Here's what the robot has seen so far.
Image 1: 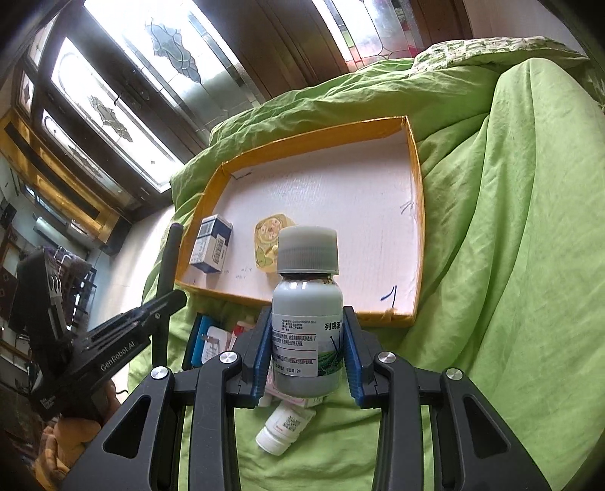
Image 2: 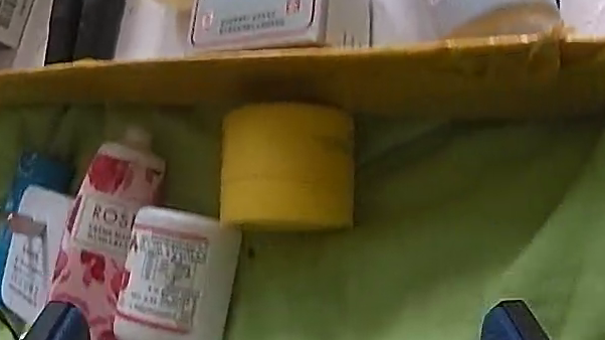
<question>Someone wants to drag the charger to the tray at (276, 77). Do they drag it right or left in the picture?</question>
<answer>Right</answer>
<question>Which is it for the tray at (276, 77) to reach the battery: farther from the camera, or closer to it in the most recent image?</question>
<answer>Farther</answer>
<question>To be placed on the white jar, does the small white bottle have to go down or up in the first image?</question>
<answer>Up</answer>
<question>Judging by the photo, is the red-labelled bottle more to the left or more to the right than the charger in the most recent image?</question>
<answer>Right</answer>
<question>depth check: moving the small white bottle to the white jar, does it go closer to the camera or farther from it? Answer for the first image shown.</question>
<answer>Closer</answer>
